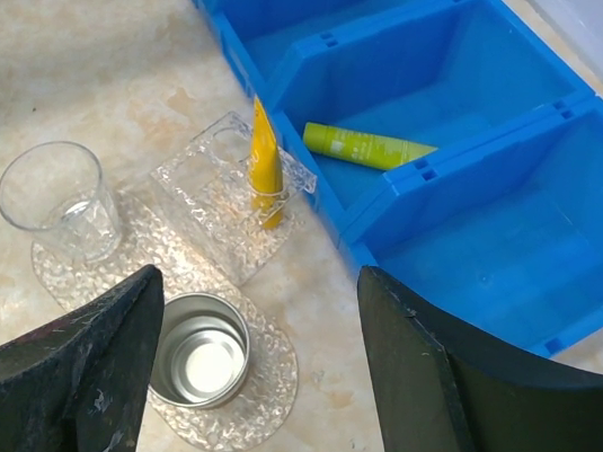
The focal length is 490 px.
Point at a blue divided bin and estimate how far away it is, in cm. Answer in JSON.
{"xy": [552, 227], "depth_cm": 46.5}
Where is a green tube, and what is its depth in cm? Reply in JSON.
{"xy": [377, 151], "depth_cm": 48.1}
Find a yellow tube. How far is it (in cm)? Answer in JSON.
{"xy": [264, 176], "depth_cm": 38.1}
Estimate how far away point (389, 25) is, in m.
0.440
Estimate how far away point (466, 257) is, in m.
0.450
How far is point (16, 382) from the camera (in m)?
0.064
